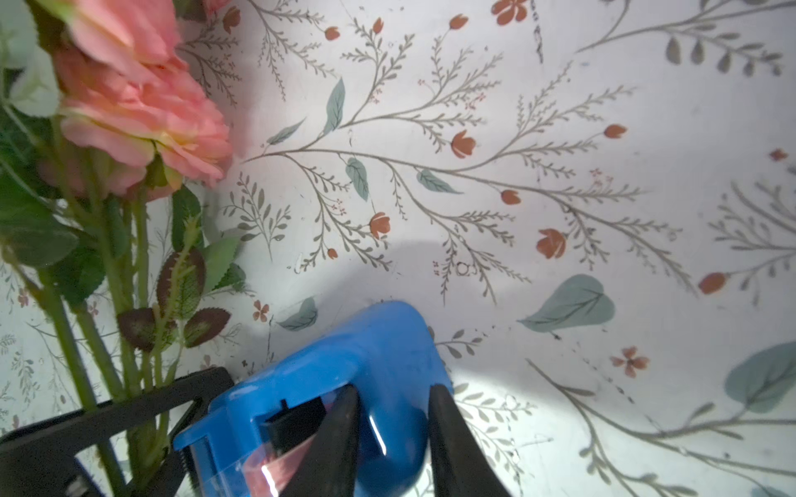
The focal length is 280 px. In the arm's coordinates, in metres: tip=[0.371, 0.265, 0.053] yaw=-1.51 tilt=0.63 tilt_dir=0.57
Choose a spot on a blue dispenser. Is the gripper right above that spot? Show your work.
Blue dispenser: at (377, 353)
Spot straight below the gripper: (396, 402)
Gap right in the image ≈ -0.007 m
Gap up in the image ≈ 0.014 m
Image right, in the arm's axes = (cos(yaw), sin(yaw)) = (cos(-1.51), sin(-1.51)) = (0.061, -0.998)
Image up, in the arm's axes = (-sin(yaw), cos(yaw)) = (0.998, 0.061)
Move = gap right × image right + gap up × image up = -0.007 × (0.061, -0.998) + 0.014 × (0.998, 0.061) = (0.014, 0.008) m
Goal = tip + move = (0.371, 0.265) + (0.014, 0.008) = (0.385, 0.273) m
Distance to move = √(0.014² + 0.008²) = 0.016 m
Lined up (within 0.02 m)? 0.016 < 0.02, so yes
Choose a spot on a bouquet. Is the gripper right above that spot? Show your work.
Bouquet: at (112, 125)
Spot straight below the gripper: (396, 402)
Gap right in the image ≈ -0.111 m
Gap up in the image ≈ 0.095 m
Image right, in the arm's axes = (cos(yaw), sin(yaw)) = (cos(-1.51), sin(-1.51)) = (0.061, -0.998)
Image up, in the arm's axes = (-sin(yaw), cos(yaw)) = (0.998, 0.061)
Move = gap right × image right + gap up × image up = -0.111 × (0.061, -0.998) + 0.095 × (0.998, 0.061) = (0.088, 0.117) m
Goal = tip + move = (0.371, 0.265) + (0.088, 0.117) = (0.459, 0.382) m
Distance to move = √(0.088² + 0.117²) = 0.146 m
Lined up (within 0.02 m)? 0.146 ≥ 0.02, so no
